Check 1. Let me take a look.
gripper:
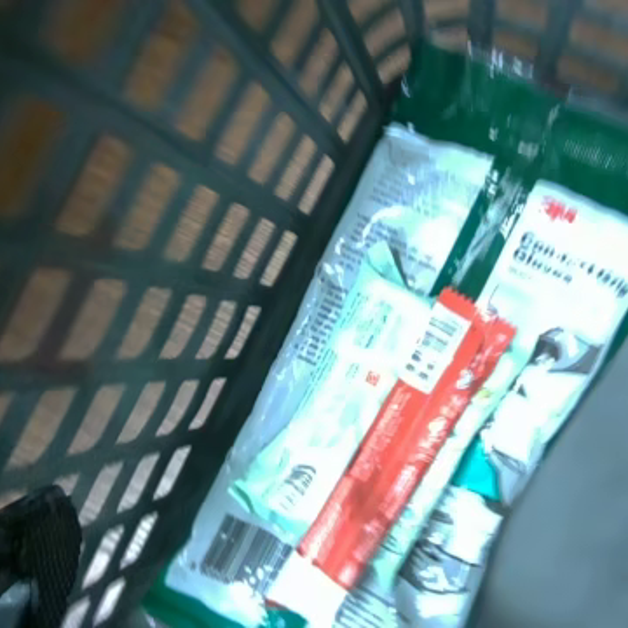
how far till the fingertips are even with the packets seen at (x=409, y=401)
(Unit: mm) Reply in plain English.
Looks like 110mm.
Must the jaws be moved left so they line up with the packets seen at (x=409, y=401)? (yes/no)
No
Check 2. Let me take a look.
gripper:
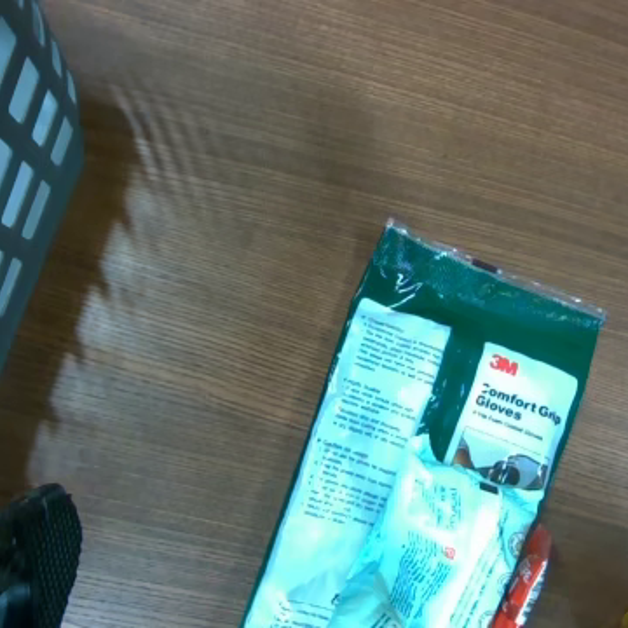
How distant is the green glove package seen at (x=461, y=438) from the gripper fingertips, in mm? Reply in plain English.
roughly 209mm
